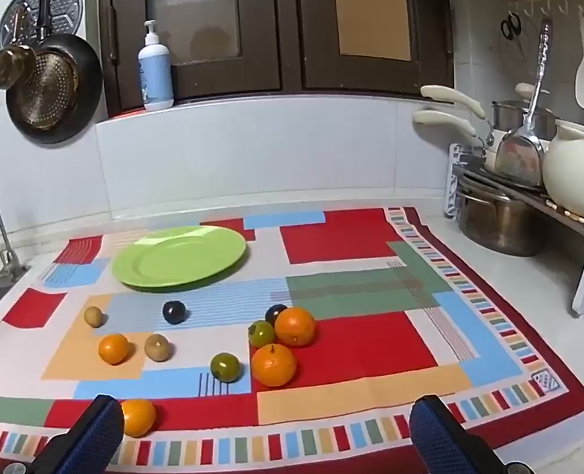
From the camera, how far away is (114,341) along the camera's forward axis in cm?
31.3

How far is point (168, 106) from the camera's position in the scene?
602 millimetres

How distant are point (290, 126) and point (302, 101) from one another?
5.4 centimetres

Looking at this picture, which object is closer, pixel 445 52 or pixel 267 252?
pixel 267 252

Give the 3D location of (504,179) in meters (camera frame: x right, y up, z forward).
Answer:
(0.368, 0.113, 0.519)

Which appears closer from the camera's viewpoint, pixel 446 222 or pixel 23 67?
pixel 23 67

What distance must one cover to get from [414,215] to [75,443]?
694mm

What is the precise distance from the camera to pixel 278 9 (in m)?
0.599

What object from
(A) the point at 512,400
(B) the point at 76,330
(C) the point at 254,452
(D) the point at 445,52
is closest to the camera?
(C) the point at 254,452

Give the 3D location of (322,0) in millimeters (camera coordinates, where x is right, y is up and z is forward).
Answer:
(72, 496, 598)

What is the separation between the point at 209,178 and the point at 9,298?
1.436ft

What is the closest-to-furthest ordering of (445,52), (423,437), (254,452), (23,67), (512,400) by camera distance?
1. (423,437)
2. (254,452)
3. (512,400)
4. (23,67)
5. (445,52)

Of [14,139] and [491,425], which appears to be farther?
[14,139]

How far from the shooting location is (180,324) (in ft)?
1.251

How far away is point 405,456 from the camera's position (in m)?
0.213

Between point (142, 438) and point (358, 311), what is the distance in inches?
10.82

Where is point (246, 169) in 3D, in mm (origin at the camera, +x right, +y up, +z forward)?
(-84, 130, 654)

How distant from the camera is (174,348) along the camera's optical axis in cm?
34.1

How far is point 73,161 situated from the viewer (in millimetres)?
586

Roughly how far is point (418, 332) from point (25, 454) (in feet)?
1.382

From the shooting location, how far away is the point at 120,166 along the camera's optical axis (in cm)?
61.1

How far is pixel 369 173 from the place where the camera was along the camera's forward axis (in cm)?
68.9

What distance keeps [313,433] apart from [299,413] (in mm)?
24
